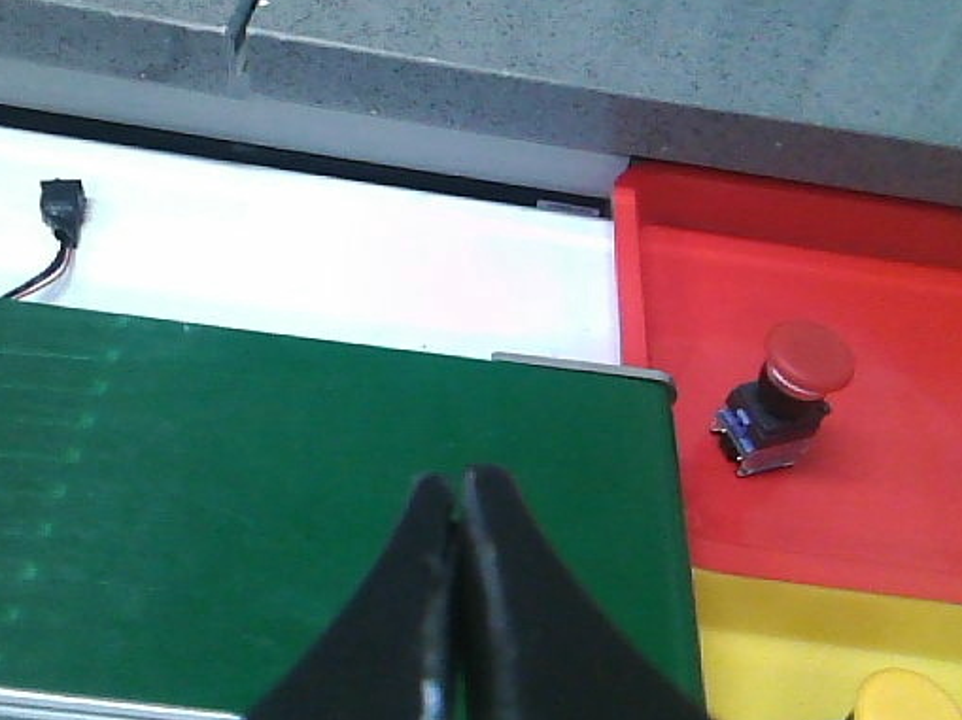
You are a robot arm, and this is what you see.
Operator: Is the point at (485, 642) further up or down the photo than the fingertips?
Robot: Down.
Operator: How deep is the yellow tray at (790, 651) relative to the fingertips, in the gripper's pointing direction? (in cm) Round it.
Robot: 21
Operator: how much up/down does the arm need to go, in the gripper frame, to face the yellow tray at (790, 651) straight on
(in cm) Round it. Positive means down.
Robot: 21
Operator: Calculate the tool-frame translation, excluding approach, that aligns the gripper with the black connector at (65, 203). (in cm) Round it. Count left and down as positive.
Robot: 21, 6
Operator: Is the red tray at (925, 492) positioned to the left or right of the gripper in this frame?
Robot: right
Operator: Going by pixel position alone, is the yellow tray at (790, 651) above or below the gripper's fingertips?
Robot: Below.
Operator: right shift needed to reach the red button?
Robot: Yes.
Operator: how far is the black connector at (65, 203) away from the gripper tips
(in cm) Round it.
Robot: 43
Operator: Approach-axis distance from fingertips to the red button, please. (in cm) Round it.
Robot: 26
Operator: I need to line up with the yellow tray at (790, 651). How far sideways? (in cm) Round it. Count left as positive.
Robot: -13
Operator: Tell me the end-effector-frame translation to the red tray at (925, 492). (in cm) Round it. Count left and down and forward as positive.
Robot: -22, 18, 29
